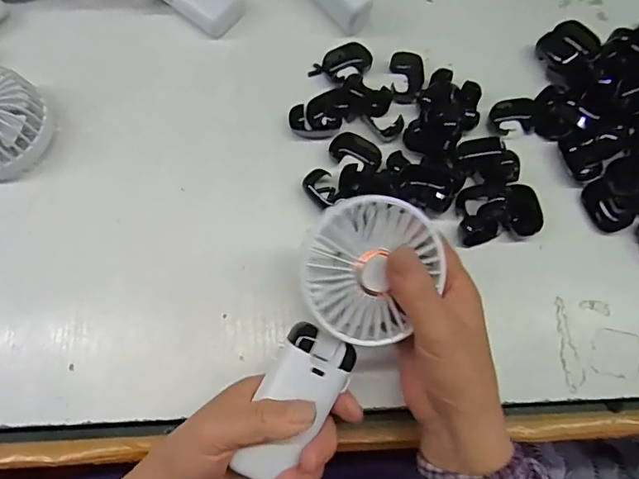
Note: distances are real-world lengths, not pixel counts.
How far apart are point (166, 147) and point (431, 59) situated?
9.73 inches

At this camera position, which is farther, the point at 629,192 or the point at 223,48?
the point at 223,48

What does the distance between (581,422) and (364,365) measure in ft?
0.568

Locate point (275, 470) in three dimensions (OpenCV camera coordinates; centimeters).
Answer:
(-2.5, 13.3, 28.8)

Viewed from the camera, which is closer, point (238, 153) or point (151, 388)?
point (151, 388)

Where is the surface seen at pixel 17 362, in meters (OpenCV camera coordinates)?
(-0.225, 0.092, 0.373)

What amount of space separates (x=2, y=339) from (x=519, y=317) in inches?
15.61

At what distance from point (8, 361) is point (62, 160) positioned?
0.536 ft

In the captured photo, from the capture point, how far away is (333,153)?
0.411 meters

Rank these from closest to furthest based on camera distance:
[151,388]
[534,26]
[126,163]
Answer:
[151,388], [126,163], [534,26]

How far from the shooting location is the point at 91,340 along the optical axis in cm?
37.7

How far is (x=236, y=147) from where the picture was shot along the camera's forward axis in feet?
1.389

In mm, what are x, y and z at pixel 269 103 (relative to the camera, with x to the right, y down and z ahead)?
(-44, -118, 435)

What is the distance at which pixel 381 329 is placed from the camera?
291mm

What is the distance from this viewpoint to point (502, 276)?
399mm

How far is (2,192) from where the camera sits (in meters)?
0.408

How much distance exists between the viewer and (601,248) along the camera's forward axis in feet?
1.309

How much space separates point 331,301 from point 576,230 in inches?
9.31

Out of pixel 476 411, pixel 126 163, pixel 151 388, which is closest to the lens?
pixel 476 411

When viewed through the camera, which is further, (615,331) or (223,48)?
(223,48)

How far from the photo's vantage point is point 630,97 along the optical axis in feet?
1.354

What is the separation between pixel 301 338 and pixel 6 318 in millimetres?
245

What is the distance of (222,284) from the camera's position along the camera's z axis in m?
0.389
